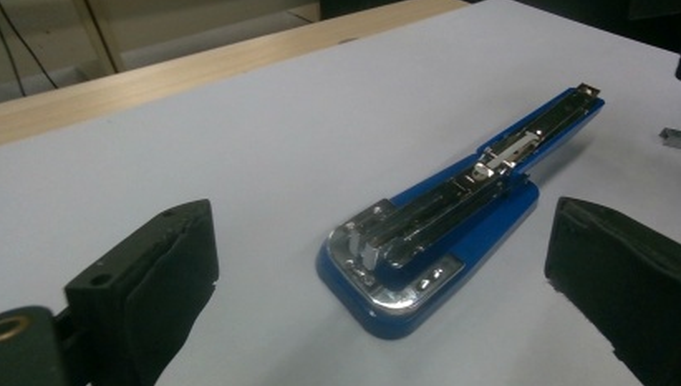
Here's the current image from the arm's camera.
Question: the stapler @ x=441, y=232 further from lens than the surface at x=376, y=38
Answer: nope

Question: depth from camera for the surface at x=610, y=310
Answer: 7.4 centimetres

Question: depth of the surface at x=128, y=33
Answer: 118.9 centimetres

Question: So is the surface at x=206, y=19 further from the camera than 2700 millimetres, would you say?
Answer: nope

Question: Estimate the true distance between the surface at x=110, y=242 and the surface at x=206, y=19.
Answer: 138.7 centimetres

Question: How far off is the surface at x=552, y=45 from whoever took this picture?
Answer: 37.7 centimetres

